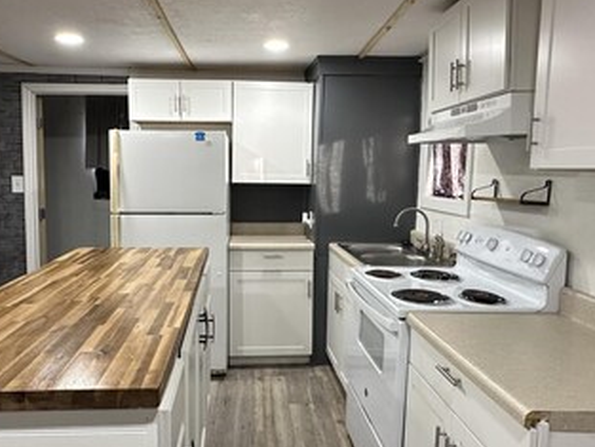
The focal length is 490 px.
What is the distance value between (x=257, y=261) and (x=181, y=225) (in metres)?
0.58

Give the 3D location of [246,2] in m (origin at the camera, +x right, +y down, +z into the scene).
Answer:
(-0.24, -0.98, 2.18)

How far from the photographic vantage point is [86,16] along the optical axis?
236cm

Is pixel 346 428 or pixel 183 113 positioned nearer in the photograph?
pixel 346 428

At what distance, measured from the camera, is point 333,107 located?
335cm

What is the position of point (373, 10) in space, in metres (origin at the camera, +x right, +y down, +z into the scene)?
(0.34, -0.98, 2.29)

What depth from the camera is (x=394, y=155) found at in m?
3.42

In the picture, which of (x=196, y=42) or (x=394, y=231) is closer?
(x=196, y=42)

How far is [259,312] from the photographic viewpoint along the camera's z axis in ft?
11.4

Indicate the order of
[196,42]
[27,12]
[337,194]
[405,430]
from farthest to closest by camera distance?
[337,194] → [196,42] → [27,12] → [405,430]

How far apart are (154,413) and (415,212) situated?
2.69 m

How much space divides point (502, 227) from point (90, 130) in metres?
4.02

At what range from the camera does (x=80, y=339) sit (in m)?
1.23

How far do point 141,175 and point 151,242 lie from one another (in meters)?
0.44

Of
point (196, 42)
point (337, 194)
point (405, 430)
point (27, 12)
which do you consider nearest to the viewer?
point (405, 430)

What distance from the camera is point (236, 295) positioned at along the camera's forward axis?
3.44 metres

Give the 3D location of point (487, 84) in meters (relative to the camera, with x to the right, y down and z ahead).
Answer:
(0.68, -0.50, 1.82)

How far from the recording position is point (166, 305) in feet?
5.15

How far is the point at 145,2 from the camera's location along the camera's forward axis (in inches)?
85.5

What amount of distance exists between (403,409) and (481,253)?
0.88m

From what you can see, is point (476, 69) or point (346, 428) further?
point (346, 428)

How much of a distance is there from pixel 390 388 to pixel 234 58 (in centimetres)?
236

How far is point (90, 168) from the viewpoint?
4842mm
